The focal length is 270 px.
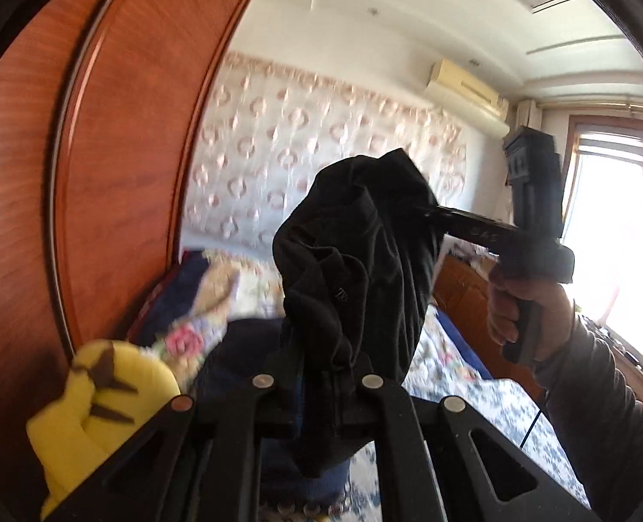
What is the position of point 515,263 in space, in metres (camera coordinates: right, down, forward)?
(0.151, 0.002, 0.167)

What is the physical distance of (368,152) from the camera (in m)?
1.901

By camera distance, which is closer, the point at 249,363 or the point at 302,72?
the point at 249,363

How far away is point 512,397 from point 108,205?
3.580ft

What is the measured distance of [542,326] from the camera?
16.3 centimetres

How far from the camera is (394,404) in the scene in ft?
0.218

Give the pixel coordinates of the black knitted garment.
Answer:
(353, 277)

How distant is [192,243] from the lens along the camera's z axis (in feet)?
6.602

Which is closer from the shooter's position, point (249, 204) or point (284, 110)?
point (284, 110)

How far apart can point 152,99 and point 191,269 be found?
700 mm

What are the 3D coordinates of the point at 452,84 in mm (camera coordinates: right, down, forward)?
(1034, -1388, 1553)

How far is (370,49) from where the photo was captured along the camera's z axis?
5.240 ft

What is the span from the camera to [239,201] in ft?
6.365

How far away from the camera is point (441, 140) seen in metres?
1.896

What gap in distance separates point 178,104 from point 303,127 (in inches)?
48.69

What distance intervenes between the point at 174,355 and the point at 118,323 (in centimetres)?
26.6

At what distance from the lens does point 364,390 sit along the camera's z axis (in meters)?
0.077

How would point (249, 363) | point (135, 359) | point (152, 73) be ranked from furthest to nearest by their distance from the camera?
point (152, 73)
point (135, 359)
point (249, 363)
